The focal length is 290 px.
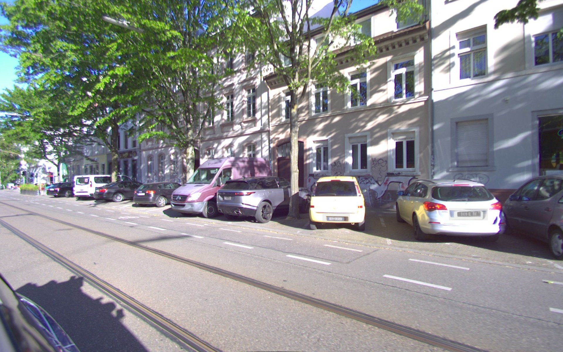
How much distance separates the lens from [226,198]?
34.3ft

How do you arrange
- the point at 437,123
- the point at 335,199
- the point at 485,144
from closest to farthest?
the point at 335,199
the point at 485,144
the point at 437,123

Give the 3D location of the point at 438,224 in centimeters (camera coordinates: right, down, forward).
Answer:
(358, 108, 649)

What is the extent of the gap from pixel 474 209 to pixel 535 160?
20.0ft

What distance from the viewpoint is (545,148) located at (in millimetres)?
10491

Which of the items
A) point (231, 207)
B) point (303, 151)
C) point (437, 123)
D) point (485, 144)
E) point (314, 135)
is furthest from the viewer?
point (303, 151)

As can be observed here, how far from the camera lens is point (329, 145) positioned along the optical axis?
1545cm

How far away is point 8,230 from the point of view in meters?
9.03

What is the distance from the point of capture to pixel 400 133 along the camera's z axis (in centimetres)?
1323

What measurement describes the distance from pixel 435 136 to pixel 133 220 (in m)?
12.7

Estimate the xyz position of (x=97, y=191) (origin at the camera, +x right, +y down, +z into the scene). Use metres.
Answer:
(-12.74, 1.15, 20.74)

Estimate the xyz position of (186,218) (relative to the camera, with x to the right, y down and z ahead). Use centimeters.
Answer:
(-378, 178, 1224)

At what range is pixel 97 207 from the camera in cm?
1846

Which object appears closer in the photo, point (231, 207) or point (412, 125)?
point (231, 207)

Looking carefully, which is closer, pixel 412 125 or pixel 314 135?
pixel 412 125

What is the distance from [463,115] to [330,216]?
735 cm

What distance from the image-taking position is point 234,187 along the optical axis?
10.6m

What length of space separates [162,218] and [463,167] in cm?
1243

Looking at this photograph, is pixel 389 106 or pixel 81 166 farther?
pixel 81 166

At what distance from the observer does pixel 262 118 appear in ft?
60.9

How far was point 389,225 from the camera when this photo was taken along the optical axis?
905 centimetres

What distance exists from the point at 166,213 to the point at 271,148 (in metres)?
7.13

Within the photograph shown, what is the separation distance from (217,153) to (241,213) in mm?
11927
